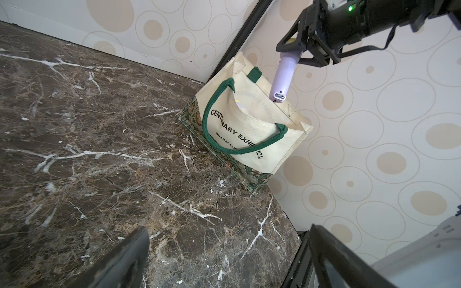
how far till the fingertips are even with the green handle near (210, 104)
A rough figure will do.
29 cm more.
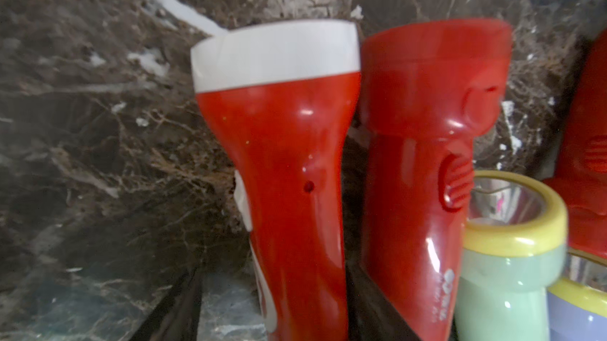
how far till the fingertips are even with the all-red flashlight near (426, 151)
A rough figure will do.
1 cm more.
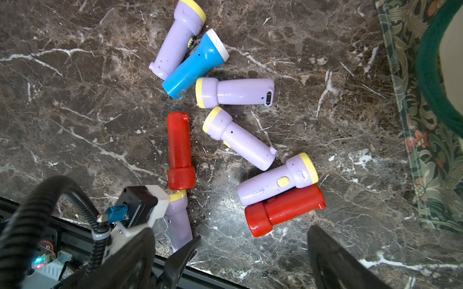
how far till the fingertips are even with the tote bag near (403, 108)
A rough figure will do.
18 cm more.
